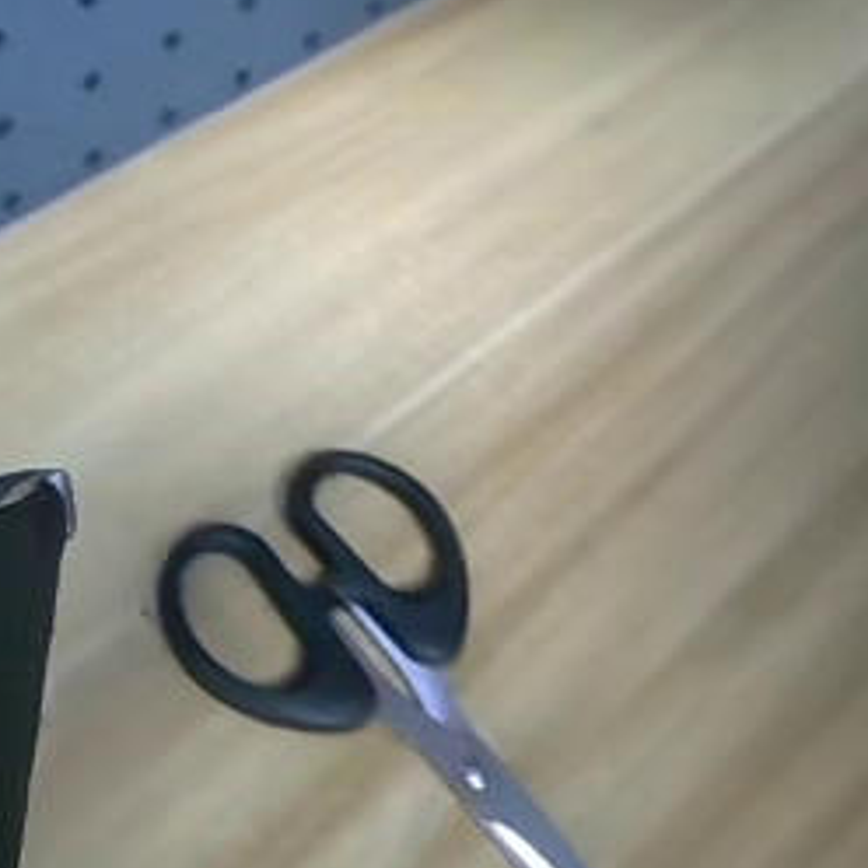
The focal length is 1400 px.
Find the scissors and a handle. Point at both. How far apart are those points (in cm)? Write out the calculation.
Scissors: pixel (379, 638), depth ≈ 28.6 cm
Handle: pixel (327, 698), depth ≈ 27.2 cm
Offset across the image ≈ 1.4 cm
Depth offset = 28.6 - 27.2 = 1.4 cm
Distance = √(offset across the image² + depth offset²) = √(1.4² + 1.4²) = 2.0 cm
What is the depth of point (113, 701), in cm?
27.9
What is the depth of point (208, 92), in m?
0.358
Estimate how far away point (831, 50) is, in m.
0.416
